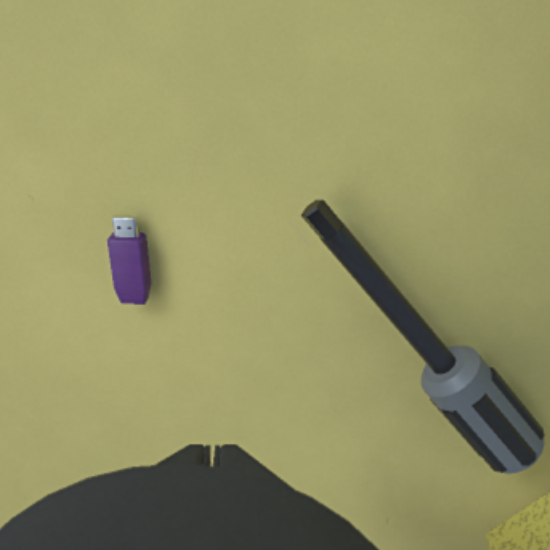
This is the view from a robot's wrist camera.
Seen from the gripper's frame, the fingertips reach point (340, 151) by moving 3.7 centimeters right, 7.9 centimeters up and 3.2 centimeters forward.
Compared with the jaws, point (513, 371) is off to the right.
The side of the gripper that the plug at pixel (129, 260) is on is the left.
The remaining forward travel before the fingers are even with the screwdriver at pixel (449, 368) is 3.1 centimeters.
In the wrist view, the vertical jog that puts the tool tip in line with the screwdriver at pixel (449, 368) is 1.1 centimeters up.
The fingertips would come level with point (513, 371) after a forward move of 4.6 centimeters.
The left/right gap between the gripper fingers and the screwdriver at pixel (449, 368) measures 7.3 centimeters right.
